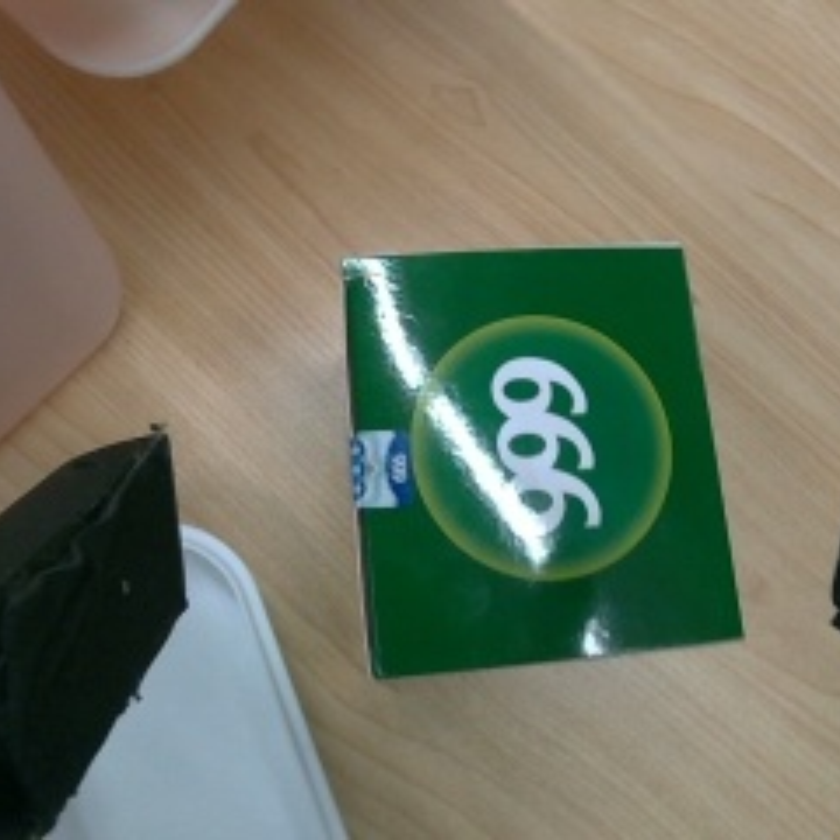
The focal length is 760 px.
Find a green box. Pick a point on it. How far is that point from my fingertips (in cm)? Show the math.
Where the fingertips would meet: at (503, 463), depth ≈ 11.2 cm
Green box: at (540, 498), depth ≈ 15.1 cm
Ahead = object depth - fingertip depth = 15.1 - 11.2 = 3.9 cm
Right of the fingertips ≈ 1.1 cm
Down from the fingertips ≈ 0.9 cm
Total distance = sqrt(ahead^2 + right^2 + down^2) = sqrt(3.9^2 + 1.1^2 + 0.9^2) = 4.2 cm
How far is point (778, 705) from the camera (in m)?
0.23
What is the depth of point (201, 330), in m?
0.23
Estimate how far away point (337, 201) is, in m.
0.24
